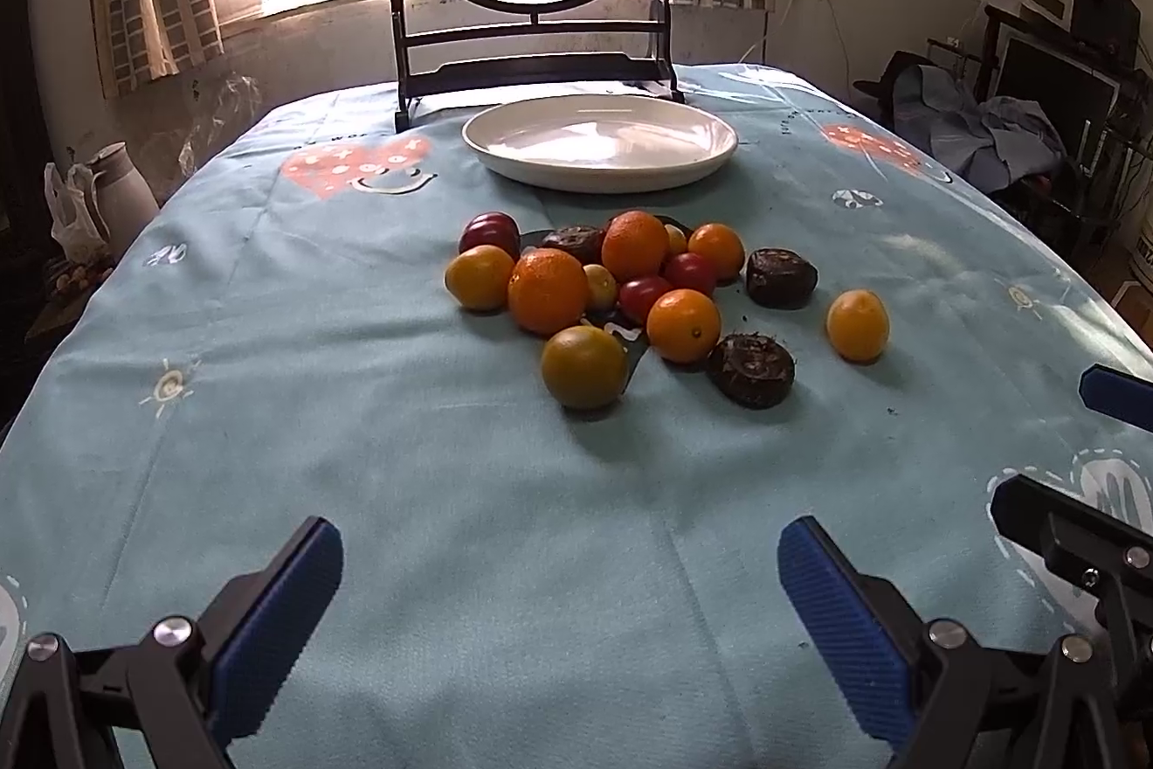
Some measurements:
Q: If someone at the camera is told to take the rightmost of the two, which do they pick, the greenish orange at pixel (583,368) or the yellow-orange fruit at pixel (856,326)?
1: the greenish orange
2: the yellow-orange fruit
A: 2: the yellow-orange fruit
Q: In a horizontally flipped copy of this image, which side of the yellow-orange fruit at pixel (856,326) would the greenish orange at pixel (583,368) be on, left or right?
1: right
2: left
A: 1: right
